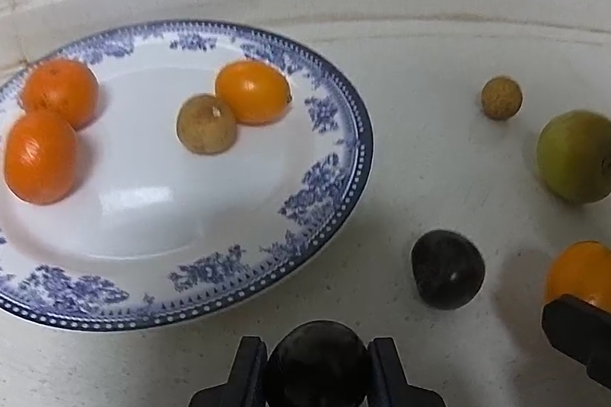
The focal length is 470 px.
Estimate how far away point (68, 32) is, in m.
0.256
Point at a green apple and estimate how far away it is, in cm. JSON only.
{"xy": [579, 155], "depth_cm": 19.5}
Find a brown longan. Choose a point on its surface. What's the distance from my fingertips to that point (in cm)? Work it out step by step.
Where the fingertips would meet: at (314, 352), depth ≈ 13.1 cm
Brown longan: at (208, 124), depth ≈ 19.7 cm
Ahead = object depth - fingertip depth = 19.7 - 13.1 = 6.6 cm
Right of the fingertips ≈ -4.7 cm
Down from the fingertips ≈ -8.1 cm
Straight-line distance = sqrt(ahead^2 + right^2 + down^2) = sqrt(6.6^2 + (-4.7)^2 + (-8.1)^2) = 11.5 cm
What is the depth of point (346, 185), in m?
0.193
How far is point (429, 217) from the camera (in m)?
0.204
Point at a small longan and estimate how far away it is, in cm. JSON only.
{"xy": [501, 99], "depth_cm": 24.7}
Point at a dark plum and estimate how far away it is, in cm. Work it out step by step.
Pixel: (316, 384)
Edges: (265, 375), (370, 375)
Apparent size = 370 - 265 = 105 px
True size ≈ 2.5 cm
Distance = focal length * true size / apparent size = 470 * 2.5 / 105 = 11.2 cm
